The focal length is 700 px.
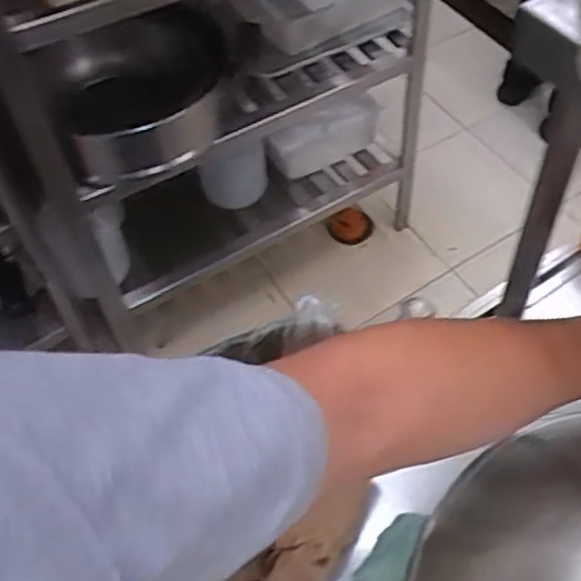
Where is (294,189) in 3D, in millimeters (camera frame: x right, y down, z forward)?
(14, -252, 1746)

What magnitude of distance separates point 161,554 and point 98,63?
52.34 inches

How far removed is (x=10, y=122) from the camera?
1.13m

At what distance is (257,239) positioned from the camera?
1.72 meters

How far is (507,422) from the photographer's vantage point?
46.6 cm

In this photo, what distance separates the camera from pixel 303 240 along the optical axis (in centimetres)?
200.5

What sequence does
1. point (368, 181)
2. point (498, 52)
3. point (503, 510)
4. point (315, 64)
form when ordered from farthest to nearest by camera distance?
point (498, 52) > point (368, 181) > point (315, 64) > point (503, 510)

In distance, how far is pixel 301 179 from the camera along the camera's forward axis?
70.85 inches

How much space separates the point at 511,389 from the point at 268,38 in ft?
3.93

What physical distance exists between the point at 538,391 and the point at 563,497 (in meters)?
0.13

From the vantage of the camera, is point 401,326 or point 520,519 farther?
point 520,519

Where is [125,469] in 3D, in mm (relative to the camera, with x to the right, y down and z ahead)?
(-55, 61, 256)

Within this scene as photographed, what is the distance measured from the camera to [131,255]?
1.65m

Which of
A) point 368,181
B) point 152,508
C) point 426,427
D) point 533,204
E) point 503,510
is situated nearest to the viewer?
point 152,508

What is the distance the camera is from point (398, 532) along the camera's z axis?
60.7 cm

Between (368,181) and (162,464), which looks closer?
(162,464)

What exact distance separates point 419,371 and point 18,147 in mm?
954

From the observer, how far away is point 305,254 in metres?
2.01

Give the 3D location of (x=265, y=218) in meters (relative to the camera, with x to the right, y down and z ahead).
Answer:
(-0.056, -0.176, 1.723)

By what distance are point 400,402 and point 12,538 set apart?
9.51 inches

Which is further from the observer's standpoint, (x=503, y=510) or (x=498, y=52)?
(x=498, y=52)

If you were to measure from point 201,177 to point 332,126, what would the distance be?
0.34 meters

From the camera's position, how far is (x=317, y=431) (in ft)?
1.16
